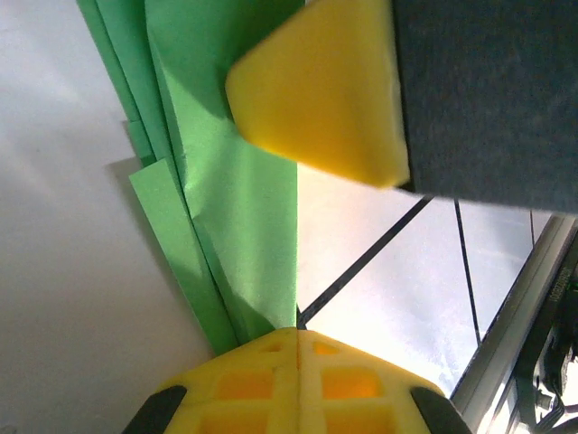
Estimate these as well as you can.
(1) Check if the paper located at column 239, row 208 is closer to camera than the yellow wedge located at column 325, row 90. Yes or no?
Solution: no
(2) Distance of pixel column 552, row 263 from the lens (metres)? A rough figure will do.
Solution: 0.28 m
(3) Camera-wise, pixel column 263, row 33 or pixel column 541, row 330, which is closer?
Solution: pixel column 263, row 33
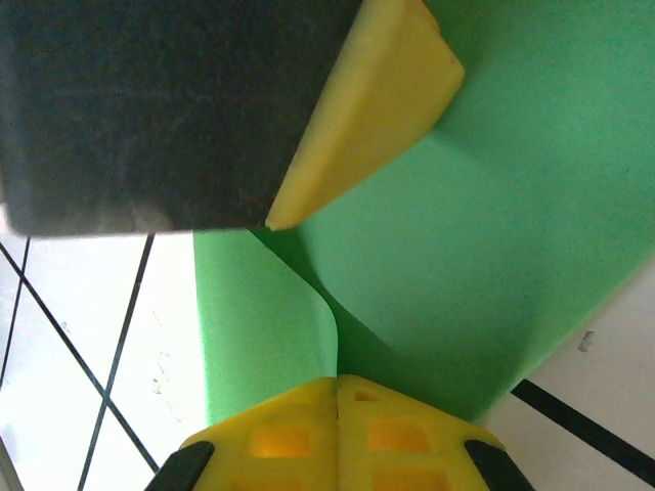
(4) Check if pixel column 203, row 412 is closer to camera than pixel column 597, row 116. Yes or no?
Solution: no
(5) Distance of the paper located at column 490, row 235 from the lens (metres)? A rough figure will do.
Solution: 0.08 m
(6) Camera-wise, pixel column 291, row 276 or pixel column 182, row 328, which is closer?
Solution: pixel column 291, row 276
